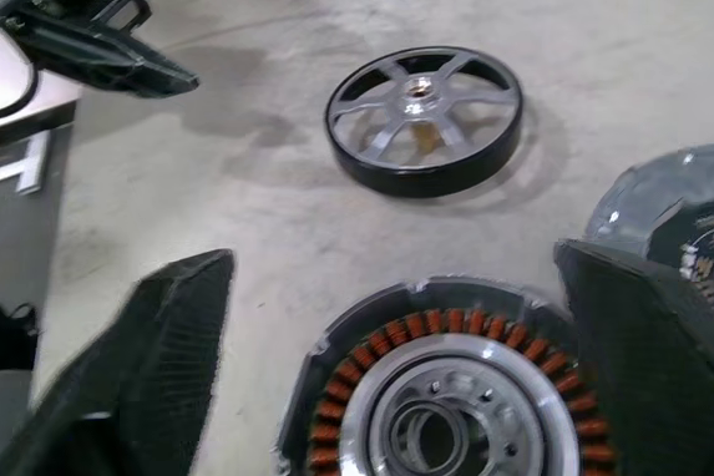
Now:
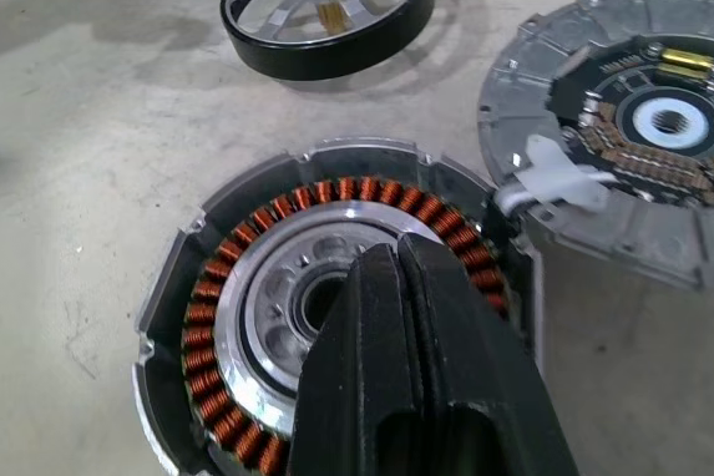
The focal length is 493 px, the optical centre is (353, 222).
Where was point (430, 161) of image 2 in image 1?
[536, 305]
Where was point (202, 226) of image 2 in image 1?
[324, 348]
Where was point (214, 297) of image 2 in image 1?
[338, 418]
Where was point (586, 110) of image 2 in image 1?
[685, 264]
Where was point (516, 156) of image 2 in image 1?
hidden
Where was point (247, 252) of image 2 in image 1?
[367, 376]
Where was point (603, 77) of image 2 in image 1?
[700, 232]
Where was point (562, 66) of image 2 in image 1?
[660, 218]
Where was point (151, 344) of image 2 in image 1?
[286, 463]
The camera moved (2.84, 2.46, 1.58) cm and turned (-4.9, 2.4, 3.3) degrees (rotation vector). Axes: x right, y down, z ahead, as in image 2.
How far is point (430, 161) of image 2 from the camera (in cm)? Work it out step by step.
Same point in image 1: (536, 305)
Lens distortion: small
Without the rotation = (536, 305) rotated by (4.9, -2.4, -3.3) degrees = (514, 252)
Disparity in y = 252 − 161 = 91 px
Pixels from centre = 252 − 222 = 30 px
Depth = (focal length × move down − pixels from centre × move ahead) ÷ disparity = (493 × 2.46 − 30 × 1.58) ÷ 91 = (1212.78 − 47.4) ÷ 91 = 1165.38 ÷ 91 = 12.8 cm
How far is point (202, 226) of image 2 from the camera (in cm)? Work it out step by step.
Same point in image 1: (324, 348)
Lens distortion: small
Without the rotation = (324, 348) rotated by (4.9, -2.4, -3.3) degrees = (310, 306)
Disparity in x = 310 − 202 = 108 px
Pixels from centre = 310 − 353 = -43 px
Depth = (focal length × move right − pixels from centre × move ahead) ÷ disparity = (493 × 2.84 − (-43) × 1.58) ÷ 108 = (1400.12 − (-67.94)) ÷ 108 = 1468.06 ÷ 108 = 13.6 cm
